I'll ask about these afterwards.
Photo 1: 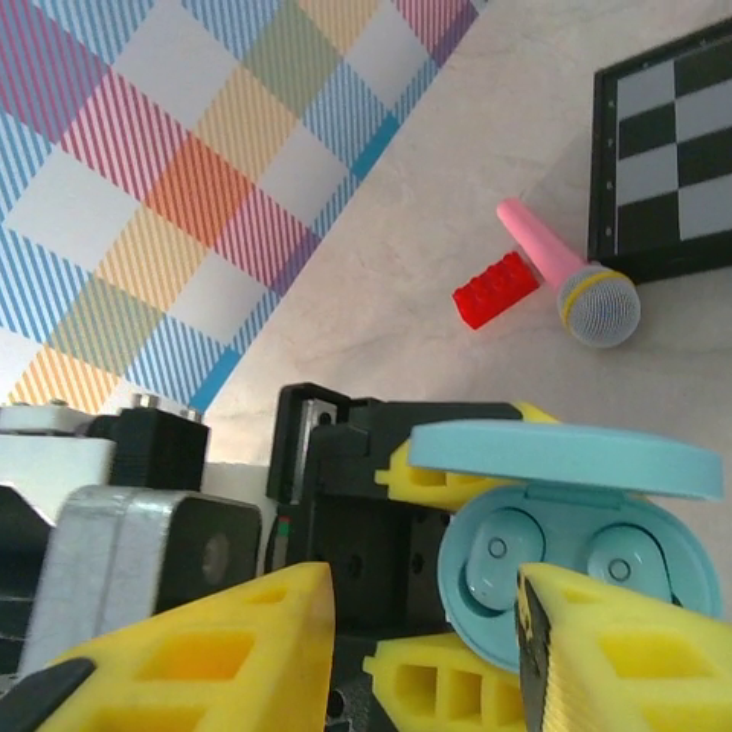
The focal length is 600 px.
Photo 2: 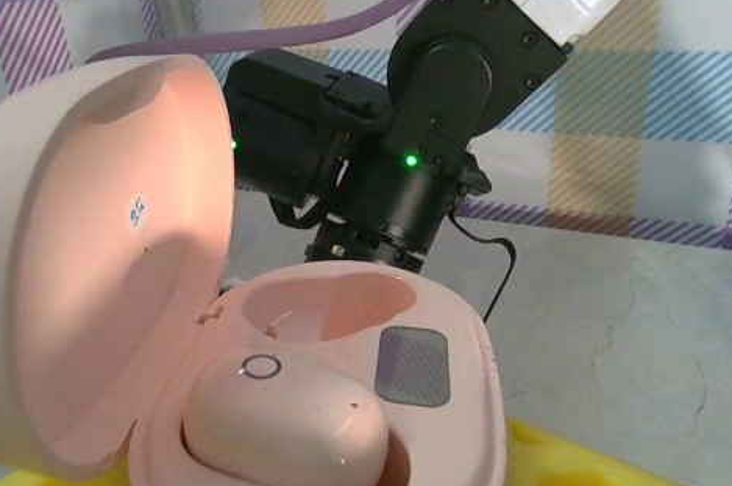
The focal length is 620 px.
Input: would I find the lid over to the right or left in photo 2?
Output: Left.
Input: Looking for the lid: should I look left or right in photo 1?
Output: Right.
